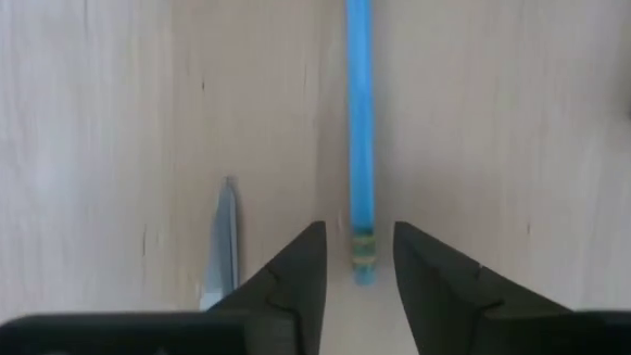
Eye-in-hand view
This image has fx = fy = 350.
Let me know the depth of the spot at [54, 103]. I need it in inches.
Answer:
Approx. 4.6 inches.
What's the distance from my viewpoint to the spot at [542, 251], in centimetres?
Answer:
Approx. 11.3 centimetres.
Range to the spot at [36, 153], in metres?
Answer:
Approx. 0.119 metres.
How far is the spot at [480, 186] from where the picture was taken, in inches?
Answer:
Approx. 4.4 inches.
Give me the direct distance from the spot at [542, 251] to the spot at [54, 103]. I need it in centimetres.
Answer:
Approx. 16.8 centimetres.
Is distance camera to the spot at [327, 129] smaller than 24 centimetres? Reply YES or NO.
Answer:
YES.
